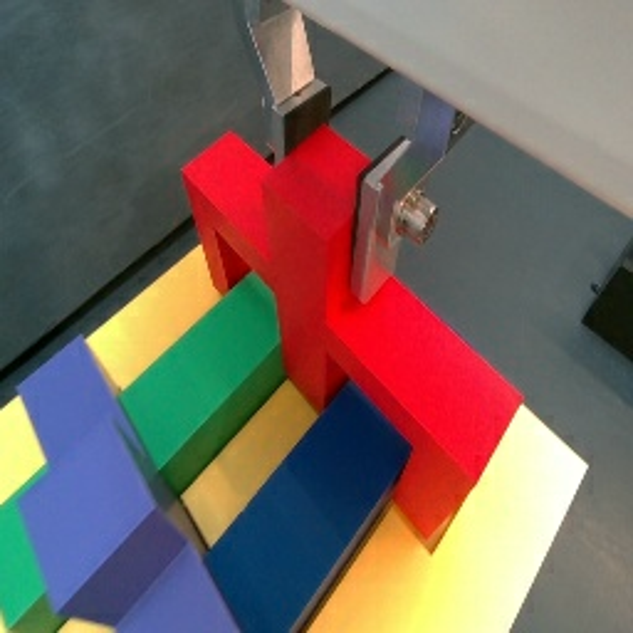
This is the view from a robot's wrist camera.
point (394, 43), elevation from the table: 20.4 cm.
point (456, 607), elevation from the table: 5.4 cm.
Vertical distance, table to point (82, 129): 7.0 cm.
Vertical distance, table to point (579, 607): 0.0 cm.
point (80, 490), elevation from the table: 12.8 cm.
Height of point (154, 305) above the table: 5.4 cm.
